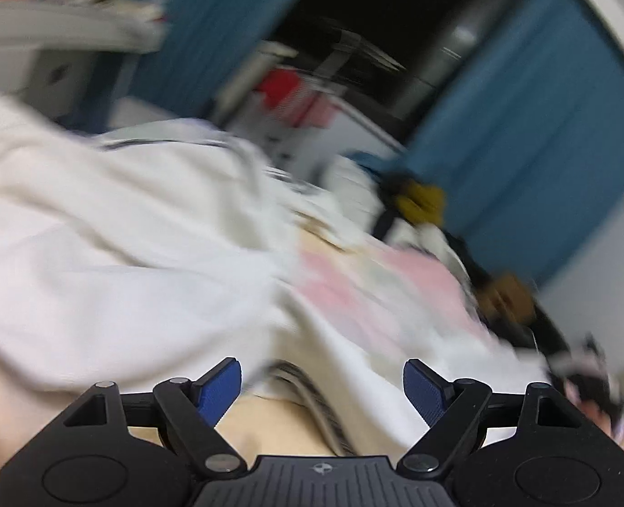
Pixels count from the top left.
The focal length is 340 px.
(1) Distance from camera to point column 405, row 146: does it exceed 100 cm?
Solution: yes
